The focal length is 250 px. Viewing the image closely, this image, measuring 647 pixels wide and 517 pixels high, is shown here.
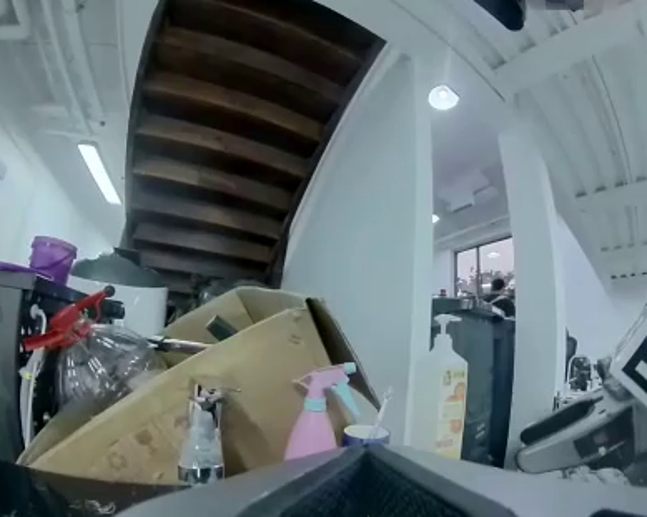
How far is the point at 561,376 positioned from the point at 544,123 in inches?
74.92

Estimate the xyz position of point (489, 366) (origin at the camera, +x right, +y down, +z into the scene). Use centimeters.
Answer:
(83.4, 51.7, 100.7)

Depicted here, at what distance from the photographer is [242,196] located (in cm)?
185.3

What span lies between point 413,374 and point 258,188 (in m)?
1.682

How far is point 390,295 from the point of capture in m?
0.914

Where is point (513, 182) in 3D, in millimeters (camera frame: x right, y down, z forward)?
(1183, -553, 1363)

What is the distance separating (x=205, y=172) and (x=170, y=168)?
243mm

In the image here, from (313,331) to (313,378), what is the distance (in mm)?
67

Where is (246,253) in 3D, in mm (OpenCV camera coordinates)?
(-664, -54, 2200)

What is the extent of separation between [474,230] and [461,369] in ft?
21.399

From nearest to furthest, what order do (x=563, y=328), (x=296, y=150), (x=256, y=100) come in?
(x=563, y=328)
(x=256, y=100)
(x=296, y=150)

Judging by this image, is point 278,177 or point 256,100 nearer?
point 256,100

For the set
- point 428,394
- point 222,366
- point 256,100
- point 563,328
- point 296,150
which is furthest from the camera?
point 296,150

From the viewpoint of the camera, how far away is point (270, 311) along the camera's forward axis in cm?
60.5

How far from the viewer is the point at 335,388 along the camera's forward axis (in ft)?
1.010

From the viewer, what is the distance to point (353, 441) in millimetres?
300

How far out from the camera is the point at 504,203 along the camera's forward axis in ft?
16.176

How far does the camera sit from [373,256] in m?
1.090

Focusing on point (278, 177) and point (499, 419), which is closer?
point (499, 419)

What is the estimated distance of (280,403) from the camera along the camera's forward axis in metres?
0.321

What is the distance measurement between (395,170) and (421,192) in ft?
0.716

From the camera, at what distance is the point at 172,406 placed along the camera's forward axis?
27.8 cm

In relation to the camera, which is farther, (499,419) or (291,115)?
(291,115)
